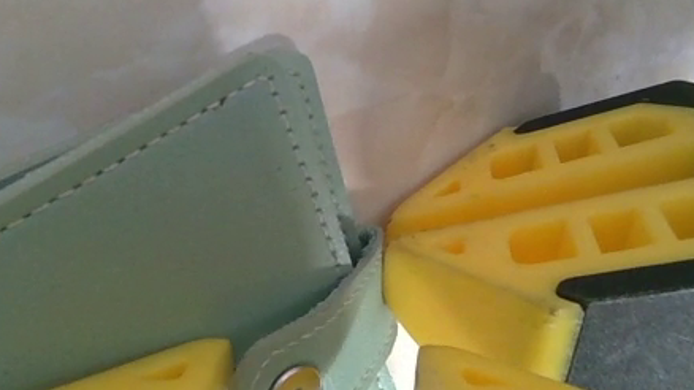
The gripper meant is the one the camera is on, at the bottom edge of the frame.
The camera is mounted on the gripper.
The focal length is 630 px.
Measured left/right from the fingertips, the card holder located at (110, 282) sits 1.1 in to the left.
